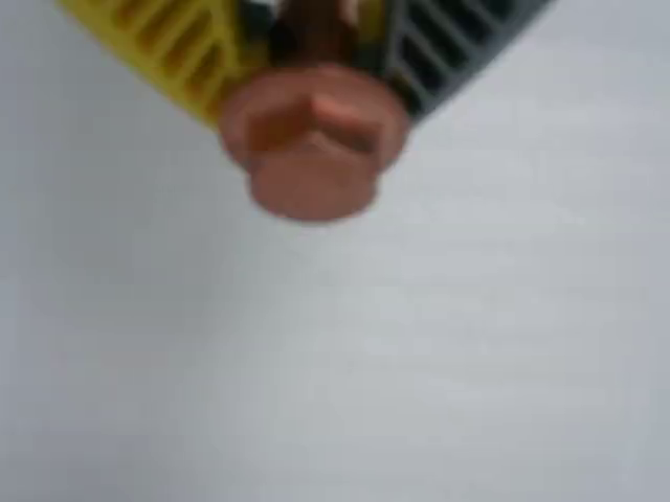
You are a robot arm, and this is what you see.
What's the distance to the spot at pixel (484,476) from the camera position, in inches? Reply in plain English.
Roughly 8.7 in.
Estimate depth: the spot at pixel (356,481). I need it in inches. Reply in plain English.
It's about 9.1 in away.
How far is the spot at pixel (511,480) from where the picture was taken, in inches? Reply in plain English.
The depth is 8.5 in.
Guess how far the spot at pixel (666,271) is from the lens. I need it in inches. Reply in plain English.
Maybe 9.6 in.
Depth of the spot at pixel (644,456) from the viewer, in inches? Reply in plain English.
I'd say 8.2 in.
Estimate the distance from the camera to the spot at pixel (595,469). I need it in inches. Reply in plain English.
About 8.3 in.
